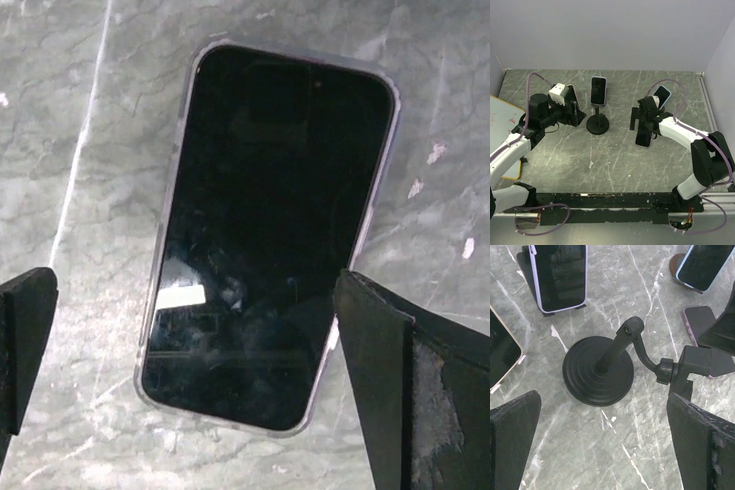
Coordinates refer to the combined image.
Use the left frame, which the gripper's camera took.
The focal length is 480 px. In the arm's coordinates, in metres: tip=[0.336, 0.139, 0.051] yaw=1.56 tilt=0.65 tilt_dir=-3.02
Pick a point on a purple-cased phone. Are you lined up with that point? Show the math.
Purple-cased phone: pixel (269, 235)
Where the gripper would land if it went straight down: (208, 250)
Offset right in the image ≈ 0.023 m
Offset up in the image ≈ 0.006 m
Image right, in the arm's axes = (cos(yaw), sin(yaw)) = (cos(1.56), sin(1.56)) = (0.011, 1.000)
Image up, in the arm's axes = (-sin(yaw), cos(yaw)) = (-1.000, 0.011)
Move = offset right × image right + offset up × image up = 0.023 × (0.011, 1.000) + 0.006 × (-1.000, 0.011) = (-0.006, 0.023) m
Goal = tip + move = (0.336, 0.139) + (-0.006, 0.023) = (0.330, 0.162) m
Length of the move = √((-0.006)² + 0.023²) = 0.024 m
Lined up (within 0.02 m)? 0.024 ≥ 0.02, so no
